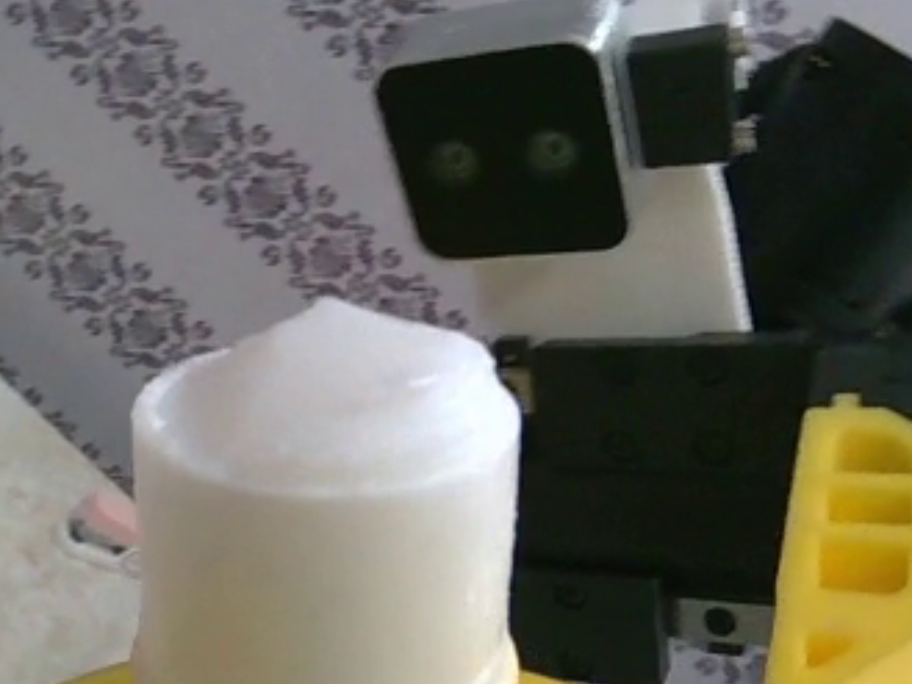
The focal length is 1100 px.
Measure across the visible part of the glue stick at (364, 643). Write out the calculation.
Physical size ≈ 2.4 cm
Opposite edges: (137, 641), (514, 645)
Apparent size = √((514 − 137)² + (645 − 641)²) = 377 px
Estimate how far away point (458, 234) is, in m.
0.208
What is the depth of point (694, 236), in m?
0.195
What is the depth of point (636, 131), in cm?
18.4
